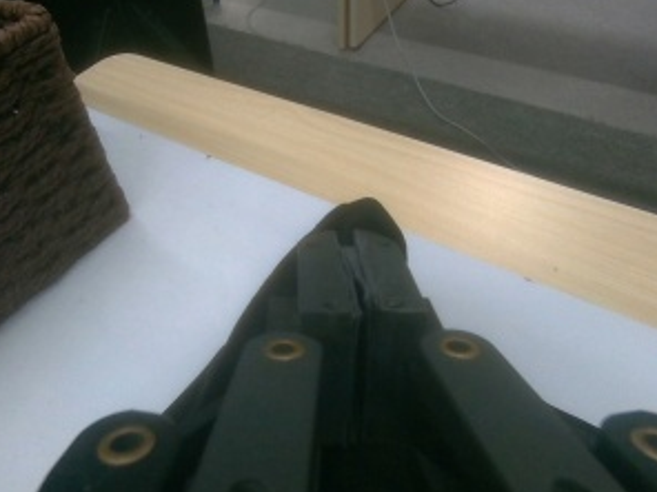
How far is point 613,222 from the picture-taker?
289mm

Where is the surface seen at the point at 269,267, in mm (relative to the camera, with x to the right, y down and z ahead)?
(-31, 11, 250)

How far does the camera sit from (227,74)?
1553 millimetres

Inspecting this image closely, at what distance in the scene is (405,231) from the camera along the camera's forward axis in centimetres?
28.7

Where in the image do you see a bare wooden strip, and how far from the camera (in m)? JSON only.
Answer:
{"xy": [520, 218], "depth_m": 0.292}

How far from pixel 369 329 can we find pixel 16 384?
20.3 cm

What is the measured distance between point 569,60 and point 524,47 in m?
0.144

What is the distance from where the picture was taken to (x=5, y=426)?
0.200 metres

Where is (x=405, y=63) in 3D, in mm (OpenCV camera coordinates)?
(245, -591, 1561)

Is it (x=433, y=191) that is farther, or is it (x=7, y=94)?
(x=433, y=191)

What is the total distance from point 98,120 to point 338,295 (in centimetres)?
31.5

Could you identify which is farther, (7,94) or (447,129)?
(447,129)

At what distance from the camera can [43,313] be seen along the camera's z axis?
235mm

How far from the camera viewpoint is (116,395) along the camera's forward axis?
0.208 m

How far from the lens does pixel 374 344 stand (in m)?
0.083

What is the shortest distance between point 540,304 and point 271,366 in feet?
0.651

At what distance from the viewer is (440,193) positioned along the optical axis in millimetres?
307

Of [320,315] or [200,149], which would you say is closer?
[320,315]
